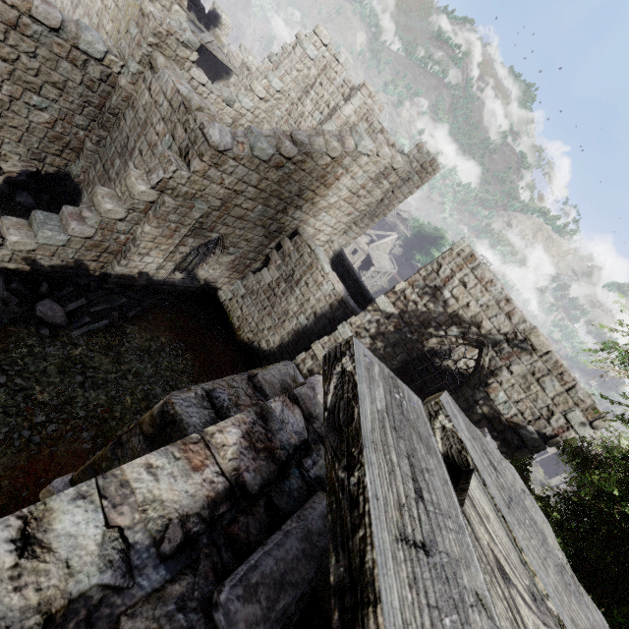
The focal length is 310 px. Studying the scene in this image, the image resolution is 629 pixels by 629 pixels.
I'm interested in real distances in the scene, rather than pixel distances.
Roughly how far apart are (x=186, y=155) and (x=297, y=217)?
5407 mm

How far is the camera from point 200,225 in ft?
36.6

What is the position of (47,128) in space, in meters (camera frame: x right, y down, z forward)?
(-9.10, -6.35, 10.73)

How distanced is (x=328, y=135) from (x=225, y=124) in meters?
10.6

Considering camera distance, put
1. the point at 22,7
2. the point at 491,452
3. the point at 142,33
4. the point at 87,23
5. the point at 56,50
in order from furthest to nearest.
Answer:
the point at 87,23 > the point at 142,33 > the point at 56,50 > the point at 22,7 > the point at 491,452

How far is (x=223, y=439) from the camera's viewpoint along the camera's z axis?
4.72 feet

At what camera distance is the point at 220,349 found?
14.0 m

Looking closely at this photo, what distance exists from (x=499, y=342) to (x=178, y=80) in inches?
495

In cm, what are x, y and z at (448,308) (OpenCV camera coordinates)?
(412, -20, 966)

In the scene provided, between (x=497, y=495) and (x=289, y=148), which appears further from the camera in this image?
(x=289, y=148)

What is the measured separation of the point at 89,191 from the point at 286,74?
41.1 ft

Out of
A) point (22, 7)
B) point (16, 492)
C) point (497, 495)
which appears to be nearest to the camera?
point (497, 495)

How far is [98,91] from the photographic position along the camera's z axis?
1056 centimetres

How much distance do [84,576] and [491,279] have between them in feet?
33.4

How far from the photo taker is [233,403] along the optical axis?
2010 mm

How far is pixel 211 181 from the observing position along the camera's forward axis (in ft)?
31.9

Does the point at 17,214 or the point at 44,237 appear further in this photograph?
the point at 17,214

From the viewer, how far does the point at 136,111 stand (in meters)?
10.6

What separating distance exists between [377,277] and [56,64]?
123 feet

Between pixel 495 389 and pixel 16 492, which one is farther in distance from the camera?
pixel 495 389

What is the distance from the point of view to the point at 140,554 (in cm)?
99

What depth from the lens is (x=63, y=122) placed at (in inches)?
425

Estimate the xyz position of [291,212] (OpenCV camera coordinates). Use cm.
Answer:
(-97, -426, 1316)
